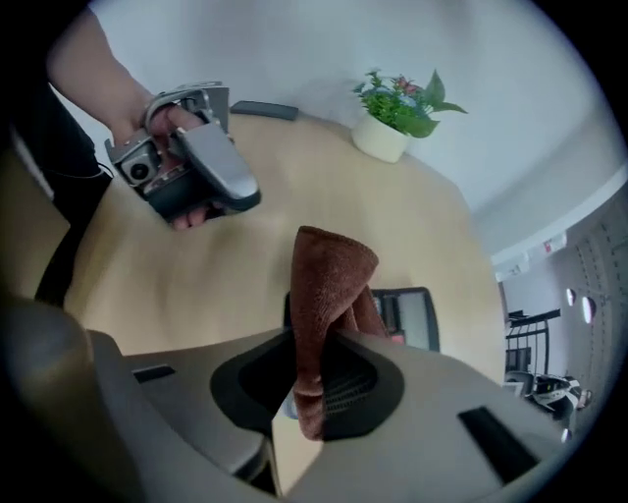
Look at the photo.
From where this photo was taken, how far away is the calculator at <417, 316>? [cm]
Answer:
12.1
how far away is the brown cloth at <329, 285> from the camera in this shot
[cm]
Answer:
10.2
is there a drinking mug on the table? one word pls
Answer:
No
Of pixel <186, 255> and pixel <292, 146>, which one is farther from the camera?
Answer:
pixel <292, 146>
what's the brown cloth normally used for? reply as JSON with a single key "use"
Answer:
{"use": "wiping or drying surfaces"}
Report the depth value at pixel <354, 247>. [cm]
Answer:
10.7
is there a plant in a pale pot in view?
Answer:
Yes, near the wall
